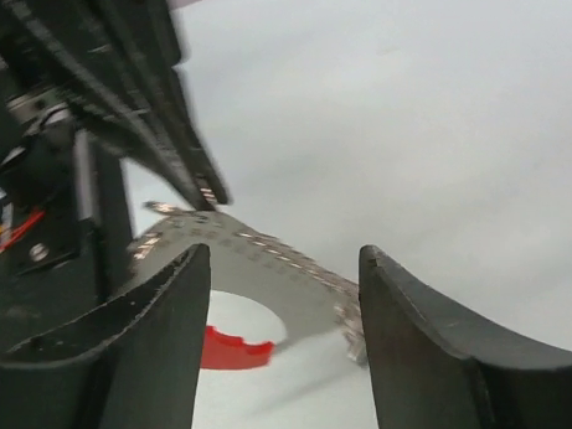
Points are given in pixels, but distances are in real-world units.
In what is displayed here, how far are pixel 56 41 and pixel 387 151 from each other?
33.5 cm

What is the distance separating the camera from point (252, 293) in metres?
0.238

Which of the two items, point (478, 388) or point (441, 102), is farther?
point (441, 102)

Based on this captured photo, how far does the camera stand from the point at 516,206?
1.283ft

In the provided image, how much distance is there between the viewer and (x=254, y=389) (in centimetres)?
35.2

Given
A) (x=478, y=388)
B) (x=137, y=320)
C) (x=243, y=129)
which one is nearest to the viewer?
(x=478, y=388)

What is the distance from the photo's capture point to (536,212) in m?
0.385

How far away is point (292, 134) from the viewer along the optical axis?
0.487m

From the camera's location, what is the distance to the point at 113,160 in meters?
0.525

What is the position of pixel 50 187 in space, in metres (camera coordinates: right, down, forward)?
(-0.235, -0.027, 0.481)

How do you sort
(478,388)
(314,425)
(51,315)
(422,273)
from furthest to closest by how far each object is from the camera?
1. (51,315)
2. (422,273)
3. (314,425)
4. (478,388)

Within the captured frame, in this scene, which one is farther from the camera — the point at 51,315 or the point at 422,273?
the point at 51,315

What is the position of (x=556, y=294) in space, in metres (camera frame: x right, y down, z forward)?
(0.194, 0.057, 0.347)

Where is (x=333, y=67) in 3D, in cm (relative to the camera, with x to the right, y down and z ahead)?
(5.2, -16.2, 53.0)

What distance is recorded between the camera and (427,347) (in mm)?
77

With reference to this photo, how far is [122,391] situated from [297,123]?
17.31 inches

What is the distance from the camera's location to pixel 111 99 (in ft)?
0.584

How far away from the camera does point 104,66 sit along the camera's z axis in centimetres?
16.8

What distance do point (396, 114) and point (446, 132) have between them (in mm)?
52

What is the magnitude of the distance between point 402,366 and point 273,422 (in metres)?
0.270

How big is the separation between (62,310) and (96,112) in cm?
27.2

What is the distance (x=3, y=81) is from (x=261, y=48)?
283mm
